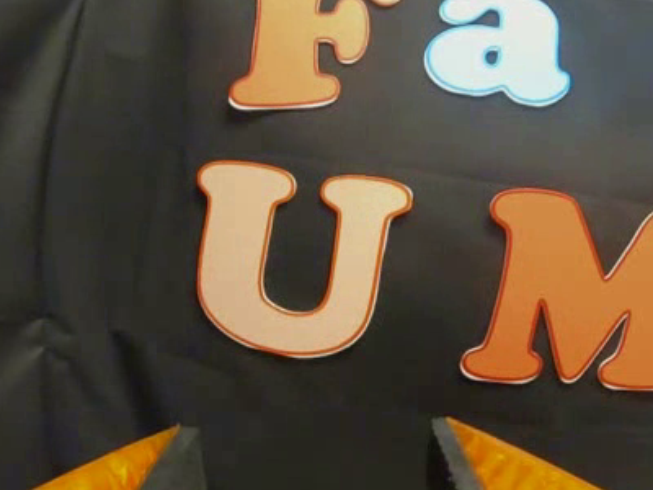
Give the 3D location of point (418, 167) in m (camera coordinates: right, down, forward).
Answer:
(0.137, -0.129, 0.755)

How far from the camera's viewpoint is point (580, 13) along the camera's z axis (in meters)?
0.708

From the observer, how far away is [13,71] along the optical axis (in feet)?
2.319

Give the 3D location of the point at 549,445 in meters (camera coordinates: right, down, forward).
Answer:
(0.335, 0.350, 0.688)

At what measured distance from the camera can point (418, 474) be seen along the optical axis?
28.50 inches

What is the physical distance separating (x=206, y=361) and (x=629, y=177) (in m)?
0.734

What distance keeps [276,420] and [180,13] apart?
84.1cm

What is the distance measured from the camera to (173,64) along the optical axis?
86.8cm

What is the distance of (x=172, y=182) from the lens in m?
0.847

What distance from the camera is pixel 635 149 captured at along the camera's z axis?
2.230ft

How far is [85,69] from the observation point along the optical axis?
854mm

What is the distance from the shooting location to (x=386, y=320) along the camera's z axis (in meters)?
0.753

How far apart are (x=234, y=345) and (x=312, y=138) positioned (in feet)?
1.283

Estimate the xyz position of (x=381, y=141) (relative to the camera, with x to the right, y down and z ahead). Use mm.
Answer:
(84, -177, 770)

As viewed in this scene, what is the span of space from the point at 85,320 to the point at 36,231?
20.0 cm

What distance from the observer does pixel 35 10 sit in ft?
2.370

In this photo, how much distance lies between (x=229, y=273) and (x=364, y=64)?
43.6cm

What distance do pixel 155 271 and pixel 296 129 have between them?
35.5cm
